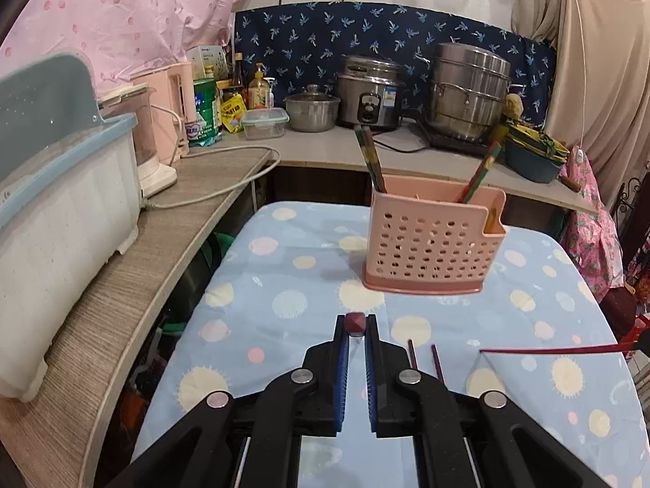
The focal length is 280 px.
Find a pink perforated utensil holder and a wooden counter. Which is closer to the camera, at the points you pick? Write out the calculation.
Pink perforated utensil holder: pixel (434, 240), depth ≈ 32.4 cm
Wooden counter: pixel (131, 283), depth ≈ 25.6 cm
Compare the depths: 25.6 < 32.4
Closer: wooden counter
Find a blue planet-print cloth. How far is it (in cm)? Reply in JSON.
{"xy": [283, 301], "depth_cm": 34.9}
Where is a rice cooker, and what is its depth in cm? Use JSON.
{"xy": [369, 94], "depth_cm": 79.6}
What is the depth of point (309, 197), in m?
0.830
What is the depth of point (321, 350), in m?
0.095
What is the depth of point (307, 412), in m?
0.066
